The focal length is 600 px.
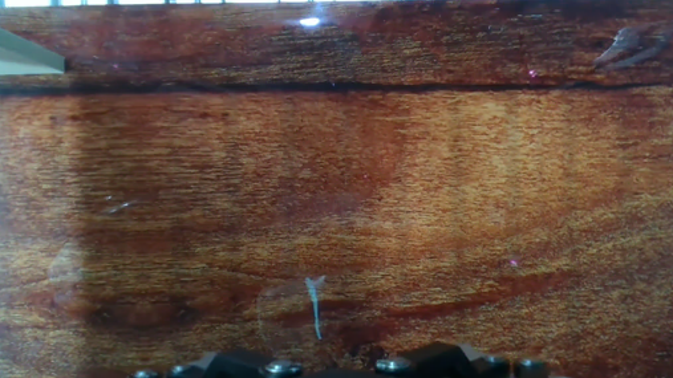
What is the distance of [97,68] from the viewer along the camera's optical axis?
42.3 cm

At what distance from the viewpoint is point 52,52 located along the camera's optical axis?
1.339 feet

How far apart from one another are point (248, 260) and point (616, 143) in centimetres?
27.3

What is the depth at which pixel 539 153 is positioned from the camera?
0.423m

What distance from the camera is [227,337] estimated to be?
1.390ft

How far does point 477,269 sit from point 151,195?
235 mm

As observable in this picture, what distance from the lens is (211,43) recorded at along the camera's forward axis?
16.65 inches

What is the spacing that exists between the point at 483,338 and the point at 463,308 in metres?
0.026

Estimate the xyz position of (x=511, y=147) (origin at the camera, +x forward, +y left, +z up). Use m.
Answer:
(0.423, -0.124, 0.029)

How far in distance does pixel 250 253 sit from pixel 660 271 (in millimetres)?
290

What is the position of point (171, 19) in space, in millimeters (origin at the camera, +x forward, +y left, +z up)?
(423, 115, 119)

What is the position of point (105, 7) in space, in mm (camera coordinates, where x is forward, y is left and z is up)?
(423, 161, 127)

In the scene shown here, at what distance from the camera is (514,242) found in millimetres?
423

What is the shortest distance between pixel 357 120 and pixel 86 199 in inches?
7.76

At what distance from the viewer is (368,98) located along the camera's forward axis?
423 mm

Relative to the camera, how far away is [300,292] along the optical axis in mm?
423

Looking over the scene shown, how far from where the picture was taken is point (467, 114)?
0.423 meters

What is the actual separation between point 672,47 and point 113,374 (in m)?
0.456
